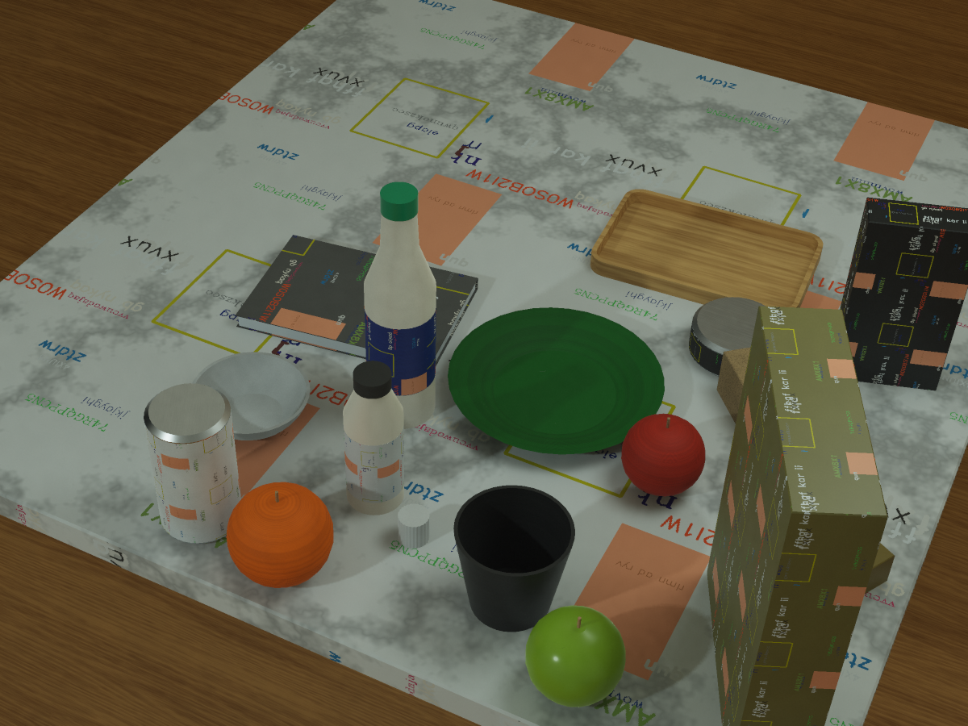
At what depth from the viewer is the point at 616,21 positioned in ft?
10.944

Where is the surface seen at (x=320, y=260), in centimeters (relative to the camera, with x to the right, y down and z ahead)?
(-15.9, -10.0, 148.2)

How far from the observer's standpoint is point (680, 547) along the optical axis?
124.0 cm

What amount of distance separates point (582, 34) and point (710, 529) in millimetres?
801

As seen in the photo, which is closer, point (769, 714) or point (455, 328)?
point (769, 714)

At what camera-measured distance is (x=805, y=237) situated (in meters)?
1.534

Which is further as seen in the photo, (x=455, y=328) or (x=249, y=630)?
(x=249, y=630)

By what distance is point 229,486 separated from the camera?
120.2 cm

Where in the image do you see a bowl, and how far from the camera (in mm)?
[258,391], 1355 mm

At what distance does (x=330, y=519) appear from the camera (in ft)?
3.883

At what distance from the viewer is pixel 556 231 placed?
1552mm

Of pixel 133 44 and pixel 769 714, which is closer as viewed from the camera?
pixel 769 714

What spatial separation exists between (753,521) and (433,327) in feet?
1.213

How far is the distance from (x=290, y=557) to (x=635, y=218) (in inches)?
23.35

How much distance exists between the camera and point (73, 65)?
3135 mm

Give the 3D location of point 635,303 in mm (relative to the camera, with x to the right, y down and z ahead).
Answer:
(146, -57, 1469)

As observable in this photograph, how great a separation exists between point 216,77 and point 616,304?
6.105ft

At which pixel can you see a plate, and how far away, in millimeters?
(555, 380), 1379 millimeters

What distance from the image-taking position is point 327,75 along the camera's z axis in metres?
1.761
